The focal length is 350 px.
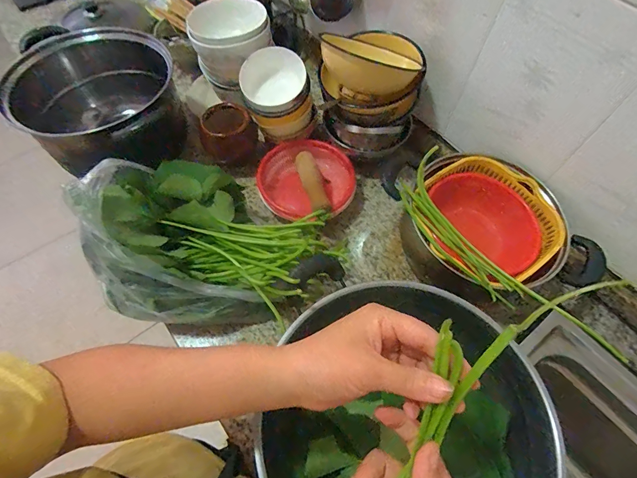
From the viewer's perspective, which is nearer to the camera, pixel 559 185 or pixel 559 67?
pixel 559 67

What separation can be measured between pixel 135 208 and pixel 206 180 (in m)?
0.111

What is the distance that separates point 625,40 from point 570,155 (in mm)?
154

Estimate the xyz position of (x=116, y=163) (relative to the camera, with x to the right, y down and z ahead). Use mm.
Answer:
(-293, -110, 506)

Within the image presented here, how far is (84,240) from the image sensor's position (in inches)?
18.63

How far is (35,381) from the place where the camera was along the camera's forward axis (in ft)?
0.851

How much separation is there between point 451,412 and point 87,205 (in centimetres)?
47.4

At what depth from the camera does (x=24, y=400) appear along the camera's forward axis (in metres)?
0.241

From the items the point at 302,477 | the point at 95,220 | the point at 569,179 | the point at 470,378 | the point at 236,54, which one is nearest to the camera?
the point at 470,378

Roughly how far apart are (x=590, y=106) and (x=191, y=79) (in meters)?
0.806

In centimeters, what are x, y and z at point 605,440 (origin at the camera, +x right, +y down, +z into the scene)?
(58.2, 41.0, 70.9)

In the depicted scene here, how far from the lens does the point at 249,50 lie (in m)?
0.630

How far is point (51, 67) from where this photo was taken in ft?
2.168

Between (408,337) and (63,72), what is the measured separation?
2.671 ft

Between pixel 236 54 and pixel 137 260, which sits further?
pixel 236 54

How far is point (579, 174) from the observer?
0.519 metres

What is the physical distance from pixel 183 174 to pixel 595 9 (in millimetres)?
576

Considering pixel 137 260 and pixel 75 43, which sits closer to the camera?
pixel 137 260

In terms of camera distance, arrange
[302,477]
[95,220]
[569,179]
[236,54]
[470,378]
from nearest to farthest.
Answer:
[470,378], [302,477], [95,220], [569,179], [236,54]

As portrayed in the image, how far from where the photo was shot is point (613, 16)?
40.1cm

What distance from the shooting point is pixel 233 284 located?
51.9 centimetres

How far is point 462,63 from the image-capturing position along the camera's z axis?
567 mm

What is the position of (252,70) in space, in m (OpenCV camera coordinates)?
(-0.117, -0.299, 0.618)
